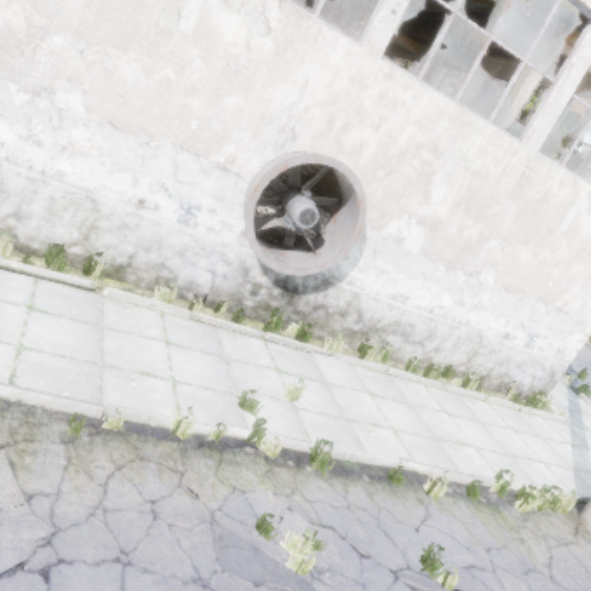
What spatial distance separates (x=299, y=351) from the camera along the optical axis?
424 inches

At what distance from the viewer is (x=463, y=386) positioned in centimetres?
1312

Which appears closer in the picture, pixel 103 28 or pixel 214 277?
pixel 103 28

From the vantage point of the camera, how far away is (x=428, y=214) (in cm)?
1109

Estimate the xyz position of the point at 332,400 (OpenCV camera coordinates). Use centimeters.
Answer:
(65, 178, 961)

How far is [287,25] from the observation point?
28.5ft

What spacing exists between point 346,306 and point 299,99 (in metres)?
4.33

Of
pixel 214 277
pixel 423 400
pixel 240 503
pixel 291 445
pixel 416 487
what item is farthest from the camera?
pixel 423 400

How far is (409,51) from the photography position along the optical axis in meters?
25.0

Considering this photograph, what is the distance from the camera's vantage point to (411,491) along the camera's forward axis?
822cm

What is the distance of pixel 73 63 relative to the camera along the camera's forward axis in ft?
26.6

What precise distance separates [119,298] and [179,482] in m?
4.00

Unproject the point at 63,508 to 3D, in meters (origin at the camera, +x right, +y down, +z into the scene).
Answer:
(-2.13, 1.95, 5.27)

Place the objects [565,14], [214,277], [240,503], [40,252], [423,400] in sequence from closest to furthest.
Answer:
[240,503], [40,252], [214,277], [423,400], [565,14]

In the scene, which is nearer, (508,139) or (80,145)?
(80,145)

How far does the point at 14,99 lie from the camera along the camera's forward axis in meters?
8.11

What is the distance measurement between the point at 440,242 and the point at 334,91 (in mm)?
3970

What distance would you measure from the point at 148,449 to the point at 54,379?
145 centimetres

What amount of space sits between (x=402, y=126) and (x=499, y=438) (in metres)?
6.64

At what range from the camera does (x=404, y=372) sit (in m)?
12.0

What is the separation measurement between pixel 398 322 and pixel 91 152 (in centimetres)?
706

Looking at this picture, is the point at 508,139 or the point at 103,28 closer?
the point at 103,28

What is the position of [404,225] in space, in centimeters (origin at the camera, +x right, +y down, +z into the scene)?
(219, -143, 1104)
